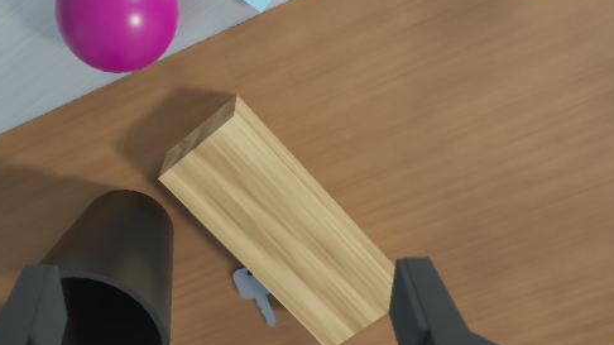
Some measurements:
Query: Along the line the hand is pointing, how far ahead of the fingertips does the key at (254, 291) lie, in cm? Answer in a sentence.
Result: Looking down the gripper's axis, the fingertips are behind the key at (254, 291) by 18 cm.
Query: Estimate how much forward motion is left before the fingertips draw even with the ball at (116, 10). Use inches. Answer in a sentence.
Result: Projected onto the approach axis, the distance from the fingertips to the ball at (116, 10) comes to 7 in.
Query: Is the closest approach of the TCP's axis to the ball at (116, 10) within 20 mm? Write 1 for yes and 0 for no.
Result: 0
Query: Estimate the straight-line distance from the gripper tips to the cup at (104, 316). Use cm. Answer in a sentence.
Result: The gap from the gripper tips to the cup at (104, 316) is around 23 cm.
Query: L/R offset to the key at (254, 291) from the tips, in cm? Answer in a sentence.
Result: The side offset from the fingertips to the key at (254, 291) works out to 2 cm to the right.
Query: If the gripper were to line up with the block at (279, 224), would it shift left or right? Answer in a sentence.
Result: For alignment with the block at (279, 224), the direction of travel is right.
